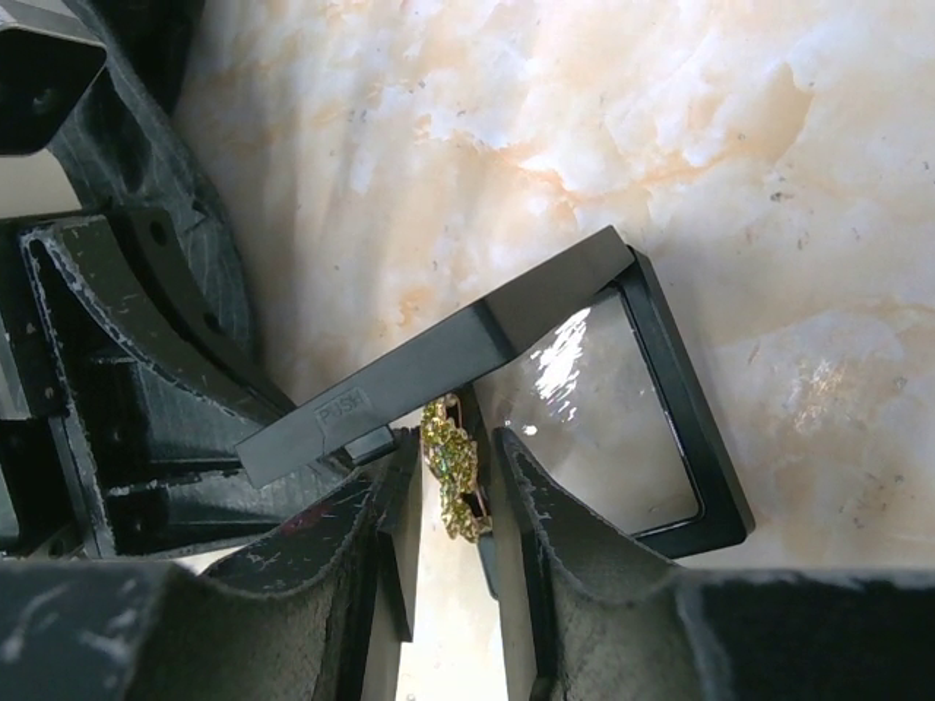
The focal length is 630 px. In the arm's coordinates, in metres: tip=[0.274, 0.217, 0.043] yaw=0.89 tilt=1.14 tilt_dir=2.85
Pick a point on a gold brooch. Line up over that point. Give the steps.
Gold brooch: at (449, 449)
Spot straight below the gripper: (528, 441)
Gap right in the picture: about -0.015 m
Gap up in the picture: about -0.002 m
Picture right, in the arm's axes = (cos(yaw), sin(yaw)) = (cos(0.89), sin(0.89)) = (0.629, 0.777)
Picture up, in the arm's axes = (-sin(yaw), cos(yaw)) = (-0.777, 0.629)
Move = gap right * picture right + gap up * picture up = -0.015 * (0.629, 0.777) + (-0.002) * (-0.777, 0.629) = (-0.008, -0.013) m
New position = tip + move = (0.274, 0.217) + (-0.008, -0.013) = (0.266, 0.204) m
Length of the move = sqrt((-0.008)^2 + (-0.013)^2) = 0.015 m
Lined up before moving (within 0.02 m)? 0.015 < 0.02, so yes
